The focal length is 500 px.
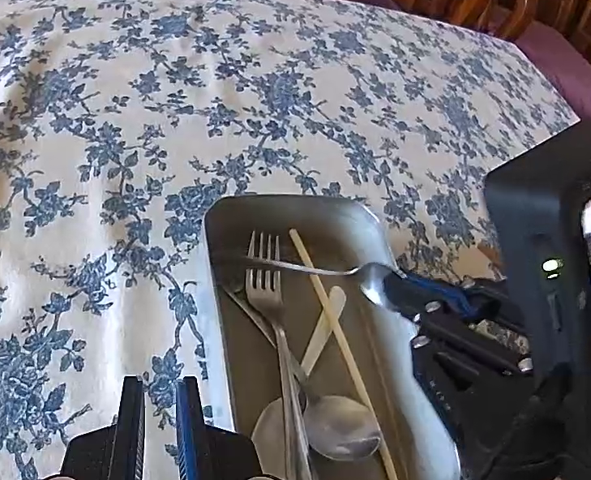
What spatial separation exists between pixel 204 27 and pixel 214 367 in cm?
44.1

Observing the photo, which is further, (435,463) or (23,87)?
(23,87)

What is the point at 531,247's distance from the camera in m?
0.134

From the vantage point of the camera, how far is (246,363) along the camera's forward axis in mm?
302

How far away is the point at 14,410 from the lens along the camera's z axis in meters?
0.239

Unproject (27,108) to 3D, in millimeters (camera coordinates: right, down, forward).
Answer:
(-239, -126, 399)

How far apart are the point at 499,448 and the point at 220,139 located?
0.352 metres

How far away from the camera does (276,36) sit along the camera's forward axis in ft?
1.948

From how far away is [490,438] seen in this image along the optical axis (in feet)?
0.493

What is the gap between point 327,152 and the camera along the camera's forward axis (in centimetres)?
45.9

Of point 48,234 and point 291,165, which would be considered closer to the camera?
point 48,234

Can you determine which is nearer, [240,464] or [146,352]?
[240,464]

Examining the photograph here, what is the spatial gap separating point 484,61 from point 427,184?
0.404 metres

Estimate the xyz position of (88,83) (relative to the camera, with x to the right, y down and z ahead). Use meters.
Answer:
(-0.195, -0.157, 0.442)

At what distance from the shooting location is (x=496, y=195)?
137 millimetres

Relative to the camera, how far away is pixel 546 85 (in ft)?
2.545

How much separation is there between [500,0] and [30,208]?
110.4 centimetres

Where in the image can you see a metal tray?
(325, 212)

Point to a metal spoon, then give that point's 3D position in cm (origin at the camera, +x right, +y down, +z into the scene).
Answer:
(325, 271), at (2.2, 2.2, 35.7)
